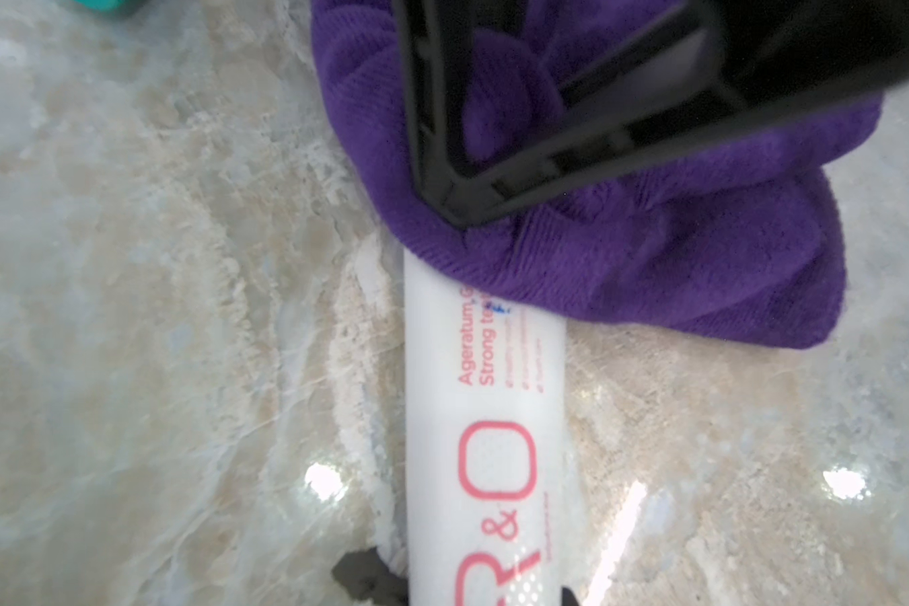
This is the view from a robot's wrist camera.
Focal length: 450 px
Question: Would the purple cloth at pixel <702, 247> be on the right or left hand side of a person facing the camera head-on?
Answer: left

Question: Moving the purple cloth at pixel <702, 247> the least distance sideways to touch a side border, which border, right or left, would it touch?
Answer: right

